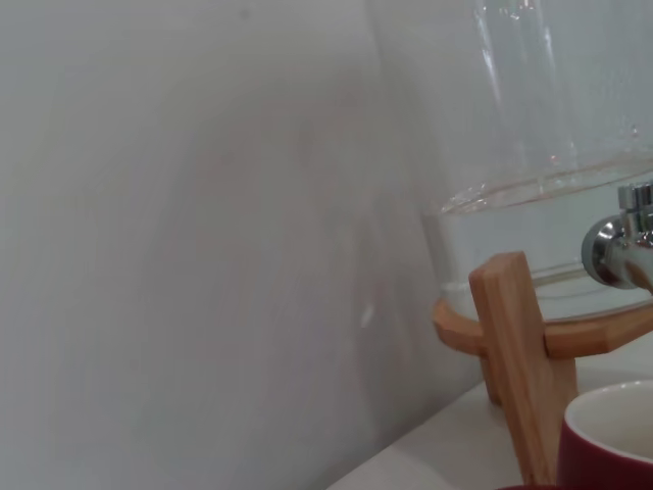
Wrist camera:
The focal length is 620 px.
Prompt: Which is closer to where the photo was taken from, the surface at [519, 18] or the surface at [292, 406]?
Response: The surface at [519, 18]

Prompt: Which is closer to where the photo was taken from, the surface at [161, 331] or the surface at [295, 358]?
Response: The surface at [161, 331]

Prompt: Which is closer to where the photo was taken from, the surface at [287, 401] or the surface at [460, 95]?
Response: The surface at [460, 95]

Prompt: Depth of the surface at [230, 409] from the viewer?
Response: 37.5 centimetres

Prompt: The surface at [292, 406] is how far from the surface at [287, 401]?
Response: 0.5 centimetres

